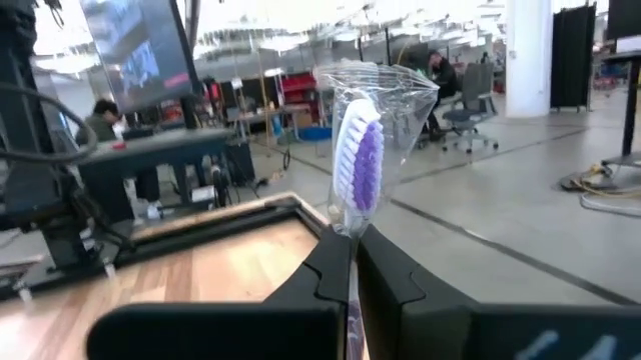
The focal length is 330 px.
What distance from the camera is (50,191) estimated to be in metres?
0.448

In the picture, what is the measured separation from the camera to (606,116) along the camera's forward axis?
5007 millimetres

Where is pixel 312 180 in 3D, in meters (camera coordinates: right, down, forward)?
(-0.094, 0.000, 3.946)

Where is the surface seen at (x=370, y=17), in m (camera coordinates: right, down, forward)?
(0.788, -2.607, 5.152)

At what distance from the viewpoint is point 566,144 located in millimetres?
3880

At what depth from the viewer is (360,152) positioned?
87 mm

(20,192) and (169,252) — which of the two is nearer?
(20,192)

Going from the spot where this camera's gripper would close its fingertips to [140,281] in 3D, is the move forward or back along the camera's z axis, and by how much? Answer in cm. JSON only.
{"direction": "forward", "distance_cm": 35.6}

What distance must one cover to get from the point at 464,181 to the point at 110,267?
3212mm

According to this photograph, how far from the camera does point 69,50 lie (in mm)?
4048

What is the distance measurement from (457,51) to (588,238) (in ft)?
13.303

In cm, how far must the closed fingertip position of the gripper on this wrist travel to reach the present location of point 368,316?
3.2

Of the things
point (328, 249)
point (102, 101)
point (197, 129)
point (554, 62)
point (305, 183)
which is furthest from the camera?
point (554, 62)

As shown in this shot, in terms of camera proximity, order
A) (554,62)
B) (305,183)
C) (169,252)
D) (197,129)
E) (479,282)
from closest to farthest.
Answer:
(169,252) < (197,129) < (479,282) < (305,183) < (554,62)

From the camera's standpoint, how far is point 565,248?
1.873m

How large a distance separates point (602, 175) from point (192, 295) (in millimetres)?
3462

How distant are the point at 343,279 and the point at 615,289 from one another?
2.052m

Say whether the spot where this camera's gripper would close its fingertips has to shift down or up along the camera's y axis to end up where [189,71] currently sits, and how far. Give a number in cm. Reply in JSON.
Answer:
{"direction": "up", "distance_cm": 28.7}

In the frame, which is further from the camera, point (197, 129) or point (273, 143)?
point (273, 143)

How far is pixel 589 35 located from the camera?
4.670m

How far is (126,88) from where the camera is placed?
1.108 metres

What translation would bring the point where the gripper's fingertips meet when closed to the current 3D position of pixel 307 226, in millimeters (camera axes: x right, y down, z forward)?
(-33, 62, 458)

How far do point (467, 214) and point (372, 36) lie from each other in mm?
3808

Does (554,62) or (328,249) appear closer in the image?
(328,249)

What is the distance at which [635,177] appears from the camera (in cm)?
261.9

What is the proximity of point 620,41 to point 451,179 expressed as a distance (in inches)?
69.11

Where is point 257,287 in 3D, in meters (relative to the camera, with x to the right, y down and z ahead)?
(-0.079, 0.135, 0.408)
